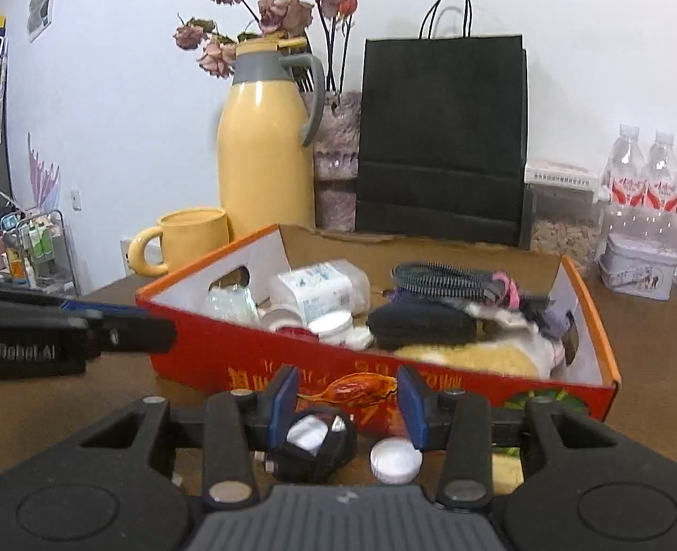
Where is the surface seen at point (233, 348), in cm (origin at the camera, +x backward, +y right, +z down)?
(-24.8, -6.8, 4.7)

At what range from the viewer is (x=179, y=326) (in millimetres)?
262

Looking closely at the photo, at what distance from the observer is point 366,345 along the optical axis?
0.332m

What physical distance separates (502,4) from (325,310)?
56.5cm

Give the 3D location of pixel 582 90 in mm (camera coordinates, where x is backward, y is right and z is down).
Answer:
(-491, 377, -290)

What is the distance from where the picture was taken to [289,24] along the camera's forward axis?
50.2 centimetres

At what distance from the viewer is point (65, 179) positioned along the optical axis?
1400 millimetres

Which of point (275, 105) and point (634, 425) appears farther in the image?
point (275, 105)

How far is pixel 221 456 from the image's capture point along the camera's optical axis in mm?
66

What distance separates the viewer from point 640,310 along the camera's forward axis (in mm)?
388

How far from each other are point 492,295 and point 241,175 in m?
0.390

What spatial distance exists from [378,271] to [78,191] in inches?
57.65

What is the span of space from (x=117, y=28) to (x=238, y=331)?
129.3 centimetres

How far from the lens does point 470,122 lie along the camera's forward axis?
503 millimetres

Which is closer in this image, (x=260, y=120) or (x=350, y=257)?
(x=350, y=257)

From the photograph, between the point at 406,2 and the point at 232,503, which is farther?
the point at 406,2

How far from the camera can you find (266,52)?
479mm
